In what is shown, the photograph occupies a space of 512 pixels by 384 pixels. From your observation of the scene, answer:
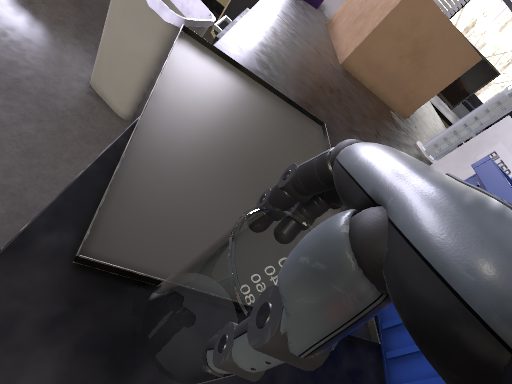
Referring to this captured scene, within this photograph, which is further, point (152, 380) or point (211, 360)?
point (152, 380)

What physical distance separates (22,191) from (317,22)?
1.472m

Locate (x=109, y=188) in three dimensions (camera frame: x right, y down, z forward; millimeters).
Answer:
(-146, -4, 303)

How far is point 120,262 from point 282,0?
1.366 meters

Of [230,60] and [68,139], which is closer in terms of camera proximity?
[230,60]

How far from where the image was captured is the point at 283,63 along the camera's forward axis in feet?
2.763

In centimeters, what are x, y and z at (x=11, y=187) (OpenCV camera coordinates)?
(-87.2, -1.6, 108.2)

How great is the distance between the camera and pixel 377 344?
40.4cm

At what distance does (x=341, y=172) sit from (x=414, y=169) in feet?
0.094

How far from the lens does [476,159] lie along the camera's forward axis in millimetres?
860

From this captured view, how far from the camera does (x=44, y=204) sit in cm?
111.7

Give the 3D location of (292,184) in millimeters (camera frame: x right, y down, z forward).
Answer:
(20, -4, 167)

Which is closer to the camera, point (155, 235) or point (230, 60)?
point (155, 235)

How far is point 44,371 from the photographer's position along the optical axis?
202 millimetres

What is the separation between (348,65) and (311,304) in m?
1.361

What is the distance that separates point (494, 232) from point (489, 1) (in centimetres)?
4500.4

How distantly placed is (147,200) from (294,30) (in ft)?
3.418

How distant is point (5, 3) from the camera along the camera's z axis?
1.540m

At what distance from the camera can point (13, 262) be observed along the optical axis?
224 millimetres

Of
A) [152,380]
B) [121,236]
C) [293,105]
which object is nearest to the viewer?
[152,380]

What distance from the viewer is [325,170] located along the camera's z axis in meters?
0.141

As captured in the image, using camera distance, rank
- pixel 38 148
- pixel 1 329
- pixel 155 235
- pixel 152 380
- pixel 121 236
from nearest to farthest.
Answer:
pixel 1 329
pixel 152 380
pixel 121 236
pixel 155 235
pixel 38 148

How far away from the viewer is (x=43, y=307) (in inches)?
8.67
